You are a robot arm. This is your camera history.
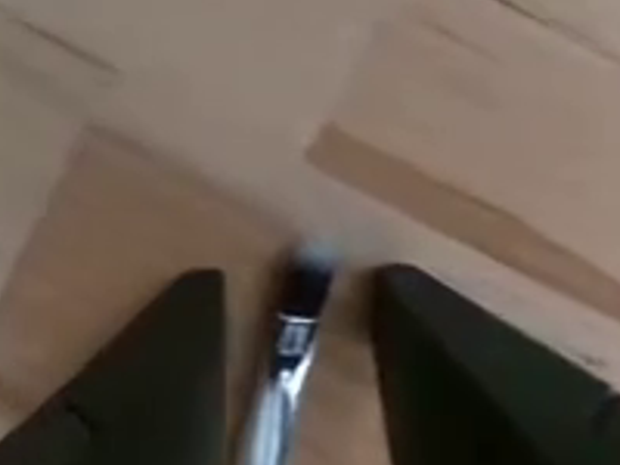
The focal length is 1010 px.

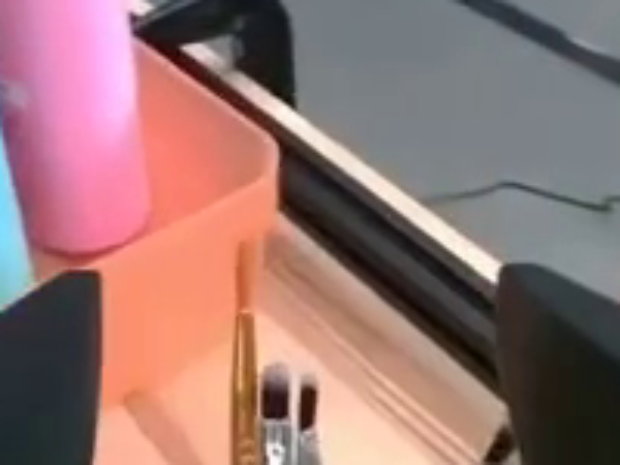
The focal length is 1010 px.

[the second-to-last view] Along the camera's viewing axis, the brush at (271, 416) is 10.8 cm out.
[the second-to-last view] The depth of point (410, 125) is 9.6 cm.
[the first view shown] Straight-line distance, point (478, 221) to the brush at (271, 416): 3.0 cm.
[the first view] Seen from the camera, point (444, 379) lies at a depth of 8.5 cm.
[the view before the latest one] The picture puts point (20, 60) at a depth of 8.9 cm.
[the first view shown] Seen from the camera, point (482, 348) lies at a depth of 8.5 cm.
